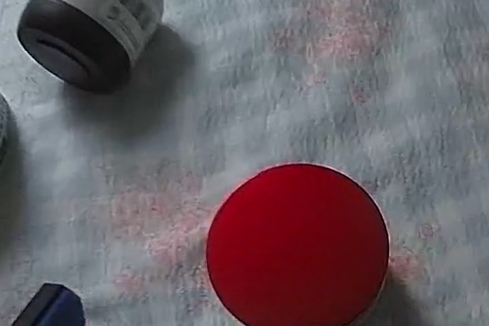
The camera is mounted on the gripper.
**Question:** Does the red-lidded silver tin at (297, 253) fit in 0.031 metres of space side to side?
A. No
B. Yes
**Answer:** A

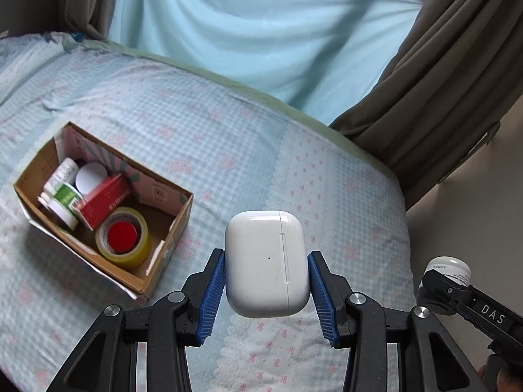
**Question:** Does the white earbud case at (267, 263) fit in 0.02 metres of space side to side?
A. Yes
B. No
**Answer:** B

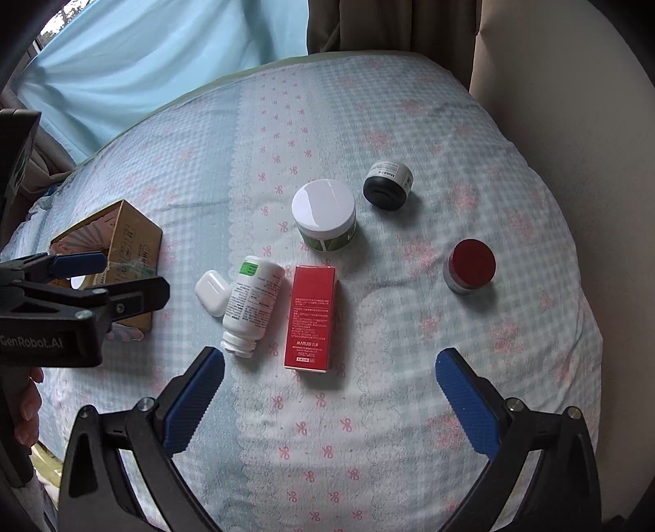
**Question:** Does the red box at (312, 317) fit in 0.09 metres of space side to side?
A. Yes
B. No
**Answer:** A

